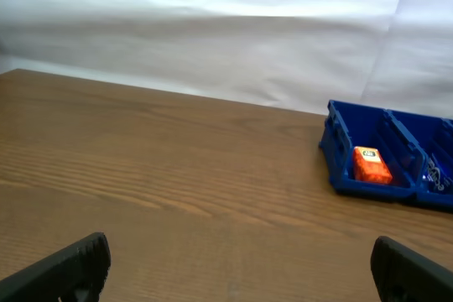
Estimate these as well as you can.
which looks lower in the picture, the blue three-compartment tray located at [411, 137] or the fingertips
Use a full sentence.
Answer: The fingertips are lower in the picture.
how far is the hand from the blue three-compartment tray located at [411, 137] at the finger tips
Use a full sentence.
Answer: The Euclidean distance from the gripper fingertips to the blue three-compartment tray is 373 mm.
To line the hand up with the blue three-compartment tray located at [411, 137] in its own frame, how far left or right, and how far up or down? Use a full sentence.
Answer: To center the blue three-compartment tray located at [411, 137] on the tool axis, the gripper moves 226 mm right and 75 mm down.
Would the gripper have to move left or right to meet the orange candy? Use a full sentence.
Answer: For alignment with the orange candy, the direction of travel is right.
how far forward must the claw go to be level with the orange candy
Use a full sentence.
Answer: To be level with the orange candy, the gripper must still advance 257 mm.
